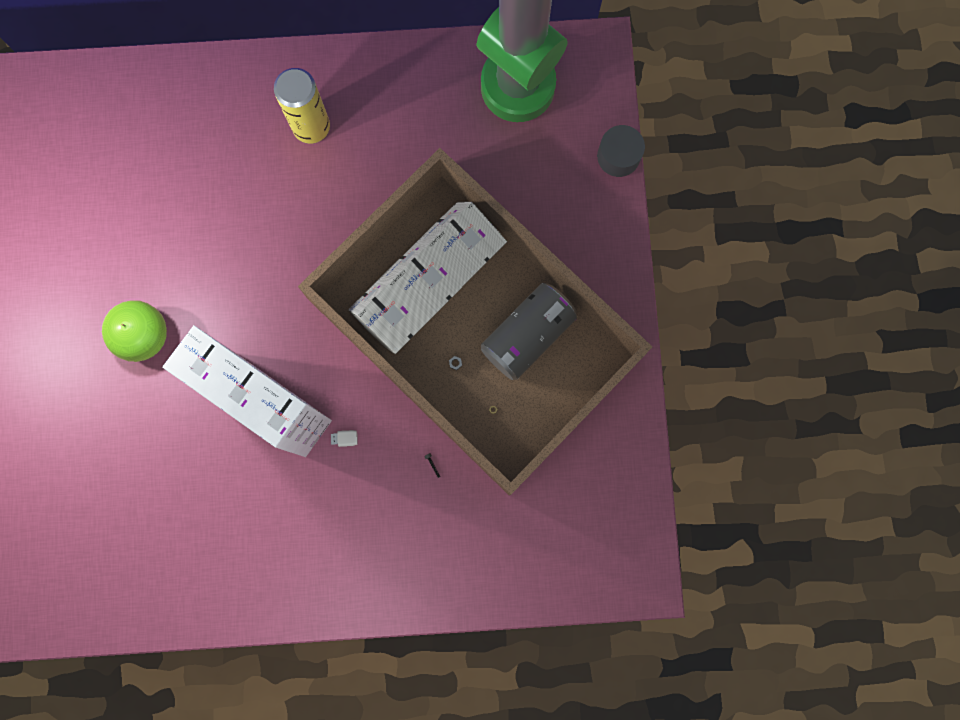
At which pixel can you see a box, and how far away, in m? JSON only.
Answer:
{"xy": [427, 275], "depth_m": 1.282}

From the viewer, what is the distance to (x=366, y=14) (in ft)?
5.678

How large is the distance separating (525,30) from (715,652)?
128.4 centimetres

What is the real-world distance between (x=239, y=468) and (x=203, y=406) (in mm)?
97

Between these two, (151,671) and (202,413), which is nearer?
(202,413)

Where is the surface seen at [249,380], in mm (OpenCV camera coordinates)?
(-262, 23, 1141)

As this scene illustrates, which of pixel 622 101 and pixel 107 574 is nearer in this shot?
pixel 107 574

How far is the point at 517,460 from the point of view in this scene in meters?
1.328

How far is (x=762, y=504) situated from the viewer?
1983 millimetres

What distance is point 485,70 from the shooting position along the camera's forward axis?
1.376 metres

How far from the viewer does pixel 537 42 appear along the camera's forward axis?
3.993ft

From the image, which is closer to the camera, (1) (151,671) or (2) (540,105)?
(2) (540,105)

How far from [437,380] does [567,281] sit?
0.218 meters

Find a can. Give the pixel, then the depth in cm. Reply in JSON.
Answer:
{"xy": [529, 331], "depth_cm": 128.7}

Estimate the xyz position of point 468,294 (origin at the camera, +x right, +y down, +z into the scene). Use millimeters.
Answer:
(-16, -89, 1362)

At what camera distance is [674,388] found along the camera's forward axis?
201.7cm

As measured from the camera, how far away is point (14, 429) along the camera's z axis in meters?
1.336

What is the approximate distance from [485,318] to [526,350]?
0.097 meters

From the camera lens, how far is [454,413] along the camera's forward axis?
1337mm
